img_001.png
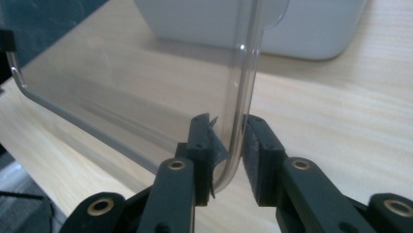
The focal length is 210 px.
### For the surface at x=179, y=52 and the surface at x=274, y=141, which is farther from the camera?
The surface at x=179, y=52

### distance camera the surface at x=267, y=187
77 mm

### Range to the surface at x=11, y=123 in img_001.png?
346 mm

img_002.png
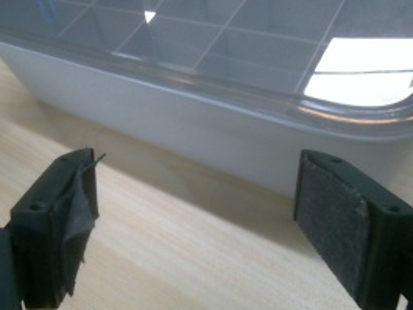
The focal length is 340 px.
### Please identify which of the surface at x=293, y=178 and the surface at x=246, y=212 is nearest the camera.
The surface at x=293, y=178

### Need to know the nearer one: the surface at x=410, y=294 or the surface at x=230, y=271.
The surface at x=410, y=294

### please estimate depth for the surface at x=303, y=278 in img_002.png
193 mm

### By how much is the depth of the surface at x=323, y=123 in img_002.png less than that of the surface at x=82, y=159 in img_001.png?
111 mm

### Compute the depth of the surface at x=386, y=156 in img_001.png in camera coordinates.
164 mm

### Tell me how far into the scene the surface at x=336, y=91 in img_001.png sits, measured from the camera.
209 mm

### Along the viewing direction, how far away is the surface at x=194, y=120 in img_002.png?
186 mm

